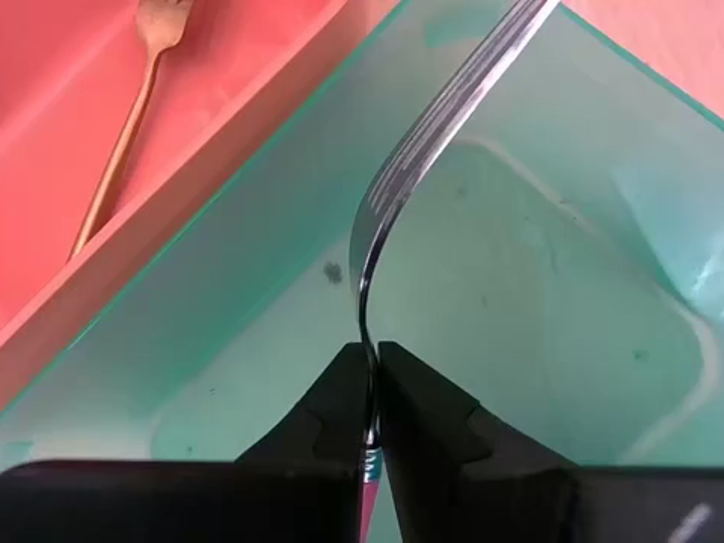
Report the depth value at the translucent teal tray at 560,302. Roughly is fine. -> 16 centimetres
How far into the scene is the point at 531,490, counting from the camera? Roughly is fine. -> 4 centimetres
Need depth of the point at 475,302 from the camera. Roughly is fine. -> 16 centimetres
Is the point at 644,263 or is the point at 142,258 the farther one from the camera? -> The point at 644,263
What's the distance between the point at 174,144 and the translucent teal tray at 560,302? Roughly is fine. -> 15 centimetres
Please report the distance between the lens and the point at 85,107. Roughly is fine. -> 20 centimetres
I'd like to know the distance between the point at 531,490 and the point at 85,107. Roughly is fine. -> 22 centimetres
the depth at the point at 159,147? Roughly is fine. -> 19 centimetres
